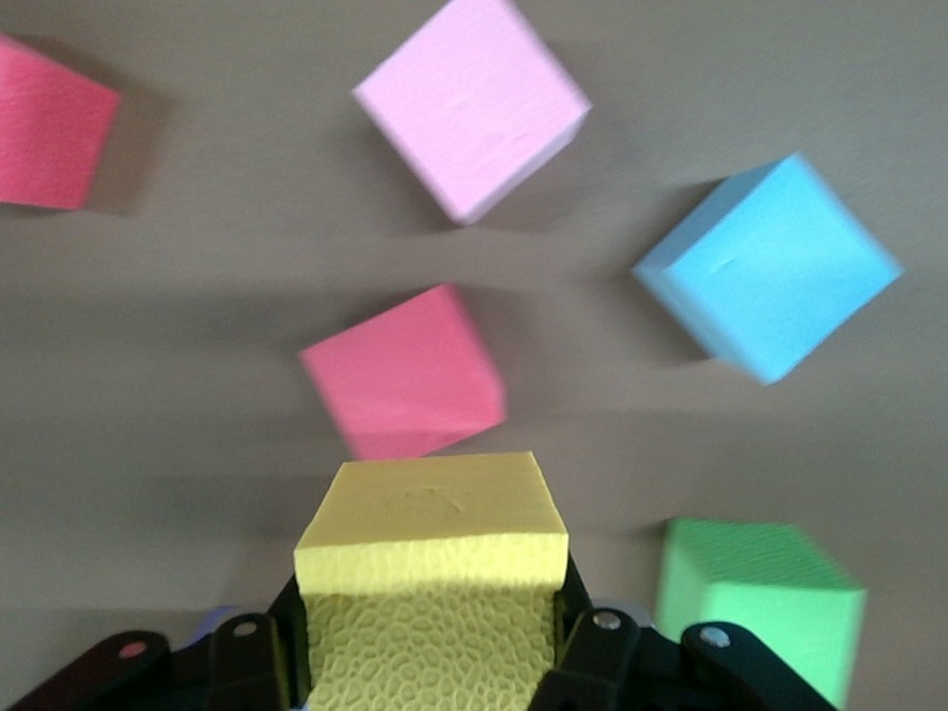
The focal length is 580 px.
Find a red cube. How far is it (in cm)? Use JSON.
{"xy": [405, 372], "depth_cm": 22.5}
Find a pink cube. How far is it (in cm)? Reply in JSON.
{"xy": [470, 101], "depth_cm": 20.3}
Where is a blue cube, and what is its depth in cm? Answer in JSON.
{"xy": [769, 267], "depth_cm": 21.6}
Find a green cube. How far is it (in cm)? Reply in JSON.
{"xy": [756, 600], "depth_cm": 23.4}
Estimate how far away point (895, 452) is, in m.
0.28
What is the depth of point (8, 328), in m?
0.29
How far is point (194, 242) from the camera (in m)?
0.28
